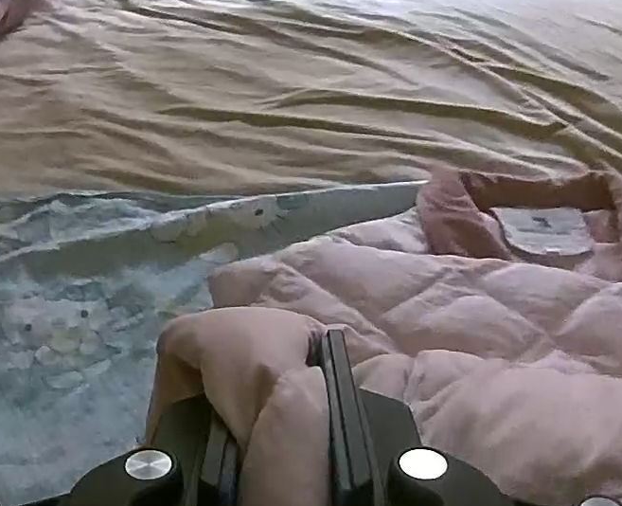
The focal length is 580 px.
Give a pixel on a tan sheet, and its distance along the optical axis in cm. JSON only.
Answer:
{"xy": [330, 54], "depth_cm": 78.5}

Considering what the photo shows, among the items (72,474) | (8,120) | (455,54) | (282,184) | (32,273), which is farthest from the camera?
(455,54)

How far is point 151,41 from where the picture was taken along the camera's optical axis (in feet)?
2.708

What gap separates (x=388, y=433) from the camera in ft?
0.293

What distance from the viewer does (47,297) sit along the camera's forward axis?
1.478 feet

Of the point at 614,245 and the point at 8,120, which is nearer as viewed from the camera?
the point at 614,245

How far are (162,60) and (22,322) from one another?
479 mm

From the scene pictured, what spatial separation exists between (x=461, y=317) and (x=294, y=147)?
32.3 centimetres

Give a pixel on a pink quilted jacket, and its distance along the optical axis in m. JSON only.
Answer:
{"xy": [527, 300], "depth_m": 0.353}

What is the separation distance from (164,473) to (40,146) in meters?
0.623

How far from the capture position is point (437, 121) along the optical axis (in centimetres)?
65.3

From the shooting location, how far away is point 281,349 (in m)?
0.109

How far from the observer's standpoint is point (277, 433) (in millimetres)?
90

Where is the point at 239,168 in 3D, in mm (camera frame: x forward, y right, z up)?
(579, -72, 85)

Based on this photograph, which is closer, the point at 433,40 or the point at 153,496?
the point at 153,496

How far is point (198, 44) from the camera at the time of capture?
814 mm

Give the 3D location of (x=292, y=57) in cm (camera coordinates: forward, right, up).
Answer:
(77.8, -2.5, 27.0)

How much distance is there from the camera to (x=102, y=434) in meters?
0.364

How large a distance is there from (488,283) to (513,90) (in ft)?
1.409
